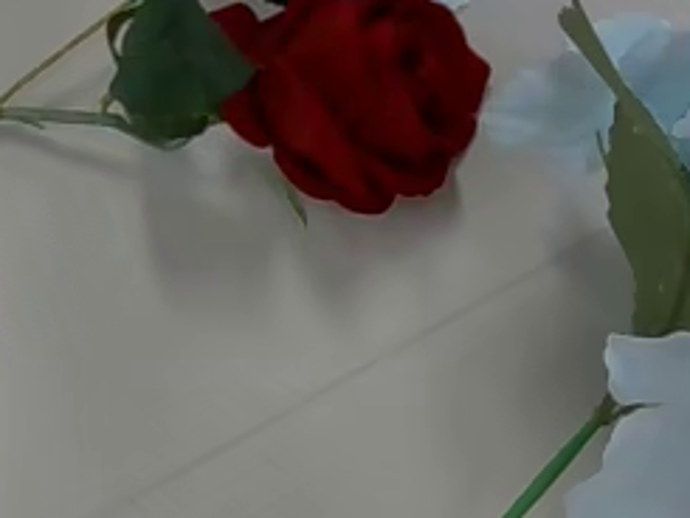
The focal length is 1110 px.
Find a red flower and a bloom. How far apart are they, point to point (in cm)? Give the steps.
Red flower: at (370, 88), depth ≈ 33.3 cm
Bloom: at (688, 432), depth ≈ 22.8 cm
Offset in the image plane ≈ 11.1 cm
Depth offset = 33.3 − 22.8 = 10.5 cm
Distance = √(offset in the image plane² + depth offset²) = √(11.1² + 10.5²) = 15.3 cm
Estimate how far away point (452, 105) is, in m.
0.351
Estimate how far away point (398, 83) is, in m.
0.333
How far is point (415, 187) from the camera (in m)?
0.356
